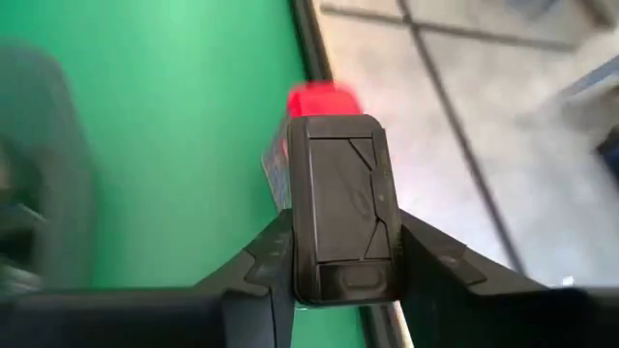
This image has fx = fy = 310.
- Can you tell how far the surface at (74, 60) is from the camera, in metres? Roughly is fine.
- 0.24 m
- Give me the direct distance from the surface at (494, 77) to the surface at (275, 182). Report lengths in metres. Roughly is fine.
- 2.17 m
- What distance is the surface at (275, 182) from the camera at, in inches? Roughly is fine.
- 9 in
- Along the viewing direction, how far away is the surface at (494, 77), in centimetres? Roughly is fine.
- 194 cm
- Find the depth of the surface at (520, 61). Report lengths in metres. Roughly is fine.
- 2.15 m
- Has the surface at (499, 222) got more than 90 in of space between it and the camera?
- No
